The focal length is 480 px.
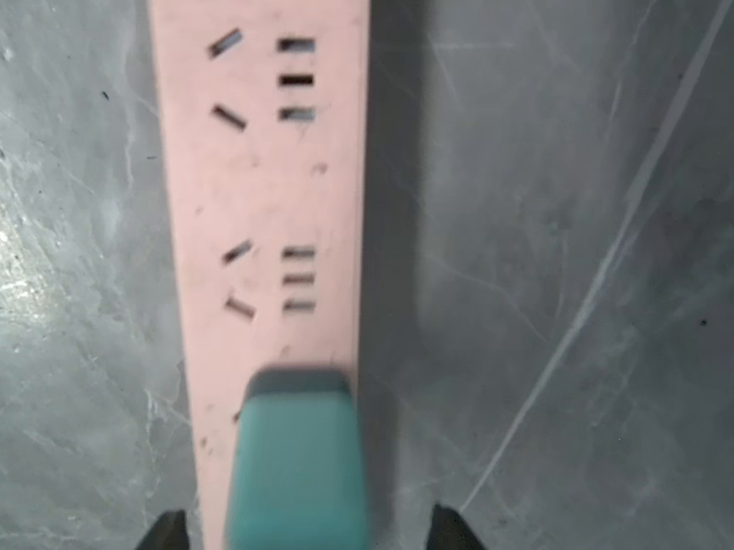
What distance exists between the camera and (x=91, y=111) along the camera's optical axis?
11.6 cm

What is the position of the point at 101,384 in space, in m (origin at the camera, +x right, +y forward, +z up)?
(-0.085, 0.143, -0.033)

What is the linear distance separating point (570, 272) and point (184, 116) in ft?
0.41

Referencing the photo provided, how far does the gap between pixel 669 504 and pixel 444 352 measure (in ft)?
0.40

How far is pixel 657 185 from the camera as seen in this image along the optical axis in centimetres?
16.0

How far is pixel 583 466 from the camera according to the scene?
196mm

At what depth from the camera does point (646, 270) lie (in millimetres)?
170

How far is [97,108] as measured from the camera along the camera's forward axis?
0.379 ft

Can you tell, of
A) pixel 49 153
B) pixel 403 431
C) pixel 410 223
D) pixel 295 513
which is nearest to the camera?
pixel 295 513

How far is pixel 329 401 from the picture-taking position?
0.380ft

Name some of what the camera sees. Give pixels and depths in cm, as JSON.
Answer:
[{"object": "pink power strip", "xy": [255, 105], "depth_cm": 9.8}, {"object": "teal charger block", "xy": [295, 516], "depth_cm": 9.4}]

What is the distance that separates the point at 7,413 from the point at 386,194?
0.447 feet

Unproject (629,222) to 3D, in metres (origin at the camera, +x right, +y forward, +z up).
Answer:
(0.078, 0.162, 0.015)

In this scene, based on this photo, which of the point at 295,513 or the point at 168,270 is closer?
the point at 295,513

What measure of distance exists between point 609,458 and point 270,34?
18.4 cm

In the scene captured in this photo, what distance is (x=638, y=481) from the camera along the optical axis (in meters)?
0.20

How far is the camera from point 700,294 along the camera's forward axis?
0.18m

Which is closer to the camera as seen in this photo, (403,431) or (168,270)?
(168,270)
